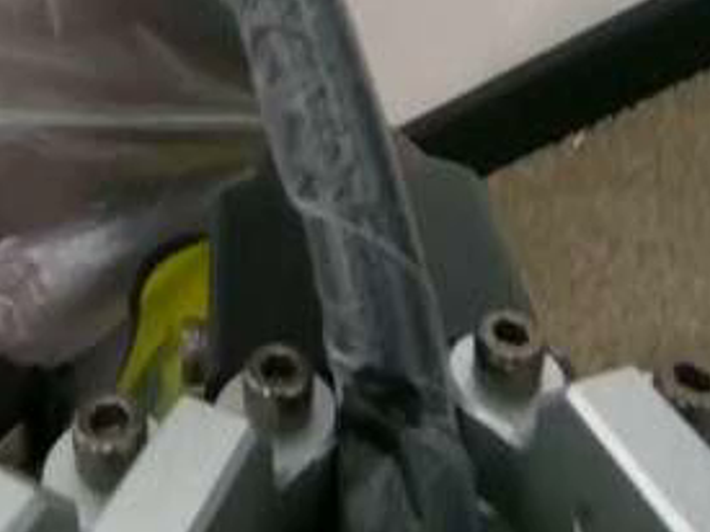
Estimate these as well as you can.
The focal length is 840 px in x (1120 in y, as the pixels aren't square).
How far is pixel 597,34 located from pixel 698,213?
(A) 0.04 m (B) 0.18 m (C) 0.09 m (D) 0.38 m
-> C
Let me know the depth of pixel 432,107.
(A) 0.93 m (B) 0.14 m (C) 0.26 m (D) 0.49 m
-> D
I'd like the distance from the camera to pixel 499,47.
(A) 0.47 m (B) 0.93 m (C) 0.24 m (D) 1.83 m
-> A
